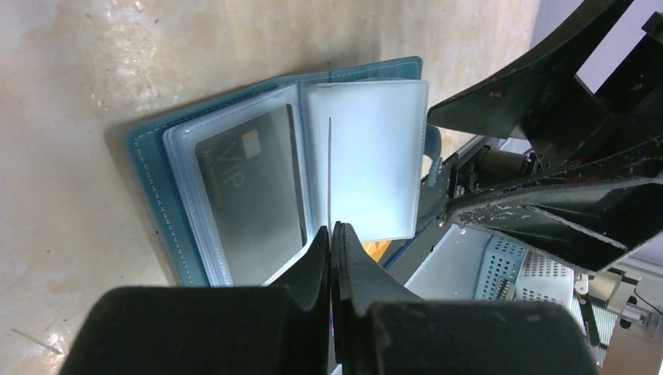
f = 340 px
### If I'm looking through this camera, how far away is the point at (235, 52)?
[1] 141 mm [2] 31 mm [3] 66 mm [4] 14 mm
1

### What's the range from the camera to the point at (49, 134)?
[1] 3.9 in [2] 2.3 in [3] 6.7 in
1

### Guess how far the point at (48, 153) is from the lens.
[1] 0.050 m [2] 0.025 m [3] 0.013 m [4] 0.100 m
4

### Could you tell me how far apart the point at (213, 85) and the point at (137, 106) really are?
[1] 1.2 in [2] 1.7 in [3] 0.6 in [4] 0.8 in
1

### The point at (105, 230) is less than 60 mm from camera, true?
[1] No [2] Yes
1

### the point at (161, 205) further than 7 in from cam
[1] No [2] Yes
1

